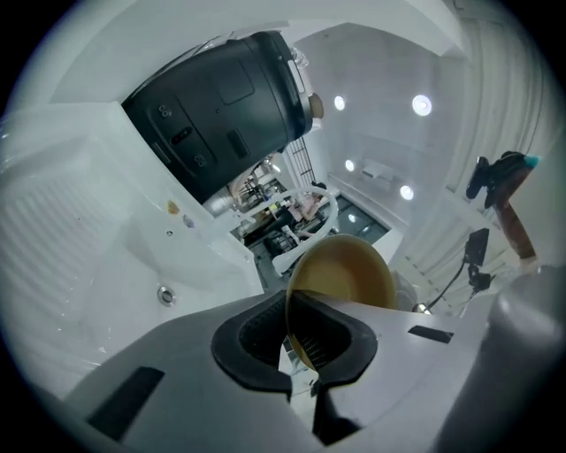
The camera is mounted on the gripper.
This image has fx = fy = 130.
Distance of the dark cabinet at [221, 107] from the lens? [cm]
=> Around 35.5 cm.
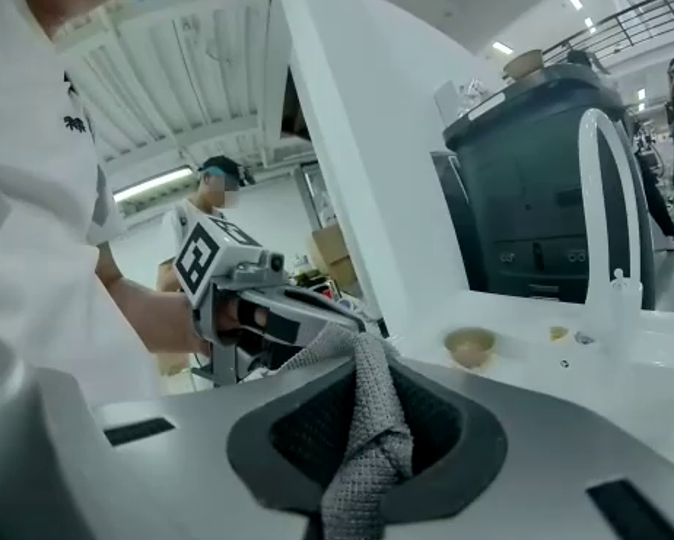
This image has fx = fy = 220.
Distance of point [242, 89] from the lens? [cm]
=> Around 186.6 cm.
